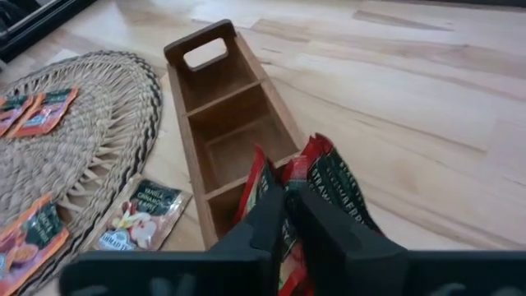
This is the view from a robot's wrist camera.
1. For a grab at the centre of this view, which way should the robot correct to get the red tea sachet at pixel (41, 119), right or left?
Left
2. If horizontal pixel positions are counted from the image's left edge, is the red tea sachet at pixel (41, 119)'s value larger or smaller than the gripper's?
Smaller
